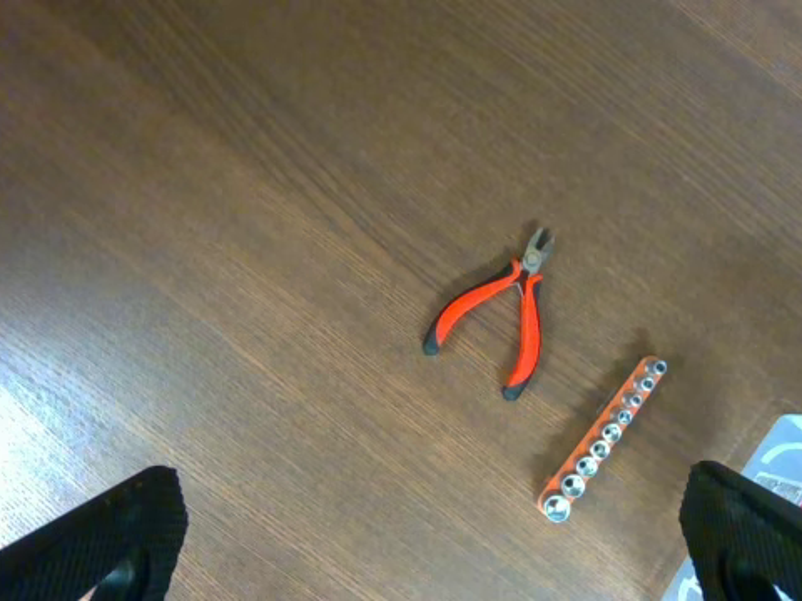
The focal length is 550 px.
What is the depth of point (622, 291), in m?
0.360
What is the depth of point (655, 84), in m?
0.379
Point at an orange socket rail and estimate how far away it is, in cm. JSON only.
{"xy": [567, 484], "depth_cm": 33.2}
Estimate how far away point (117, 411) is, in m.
0.337
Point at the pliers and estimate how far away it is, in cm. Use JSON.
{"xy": [520, 274], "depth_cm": 35.0}
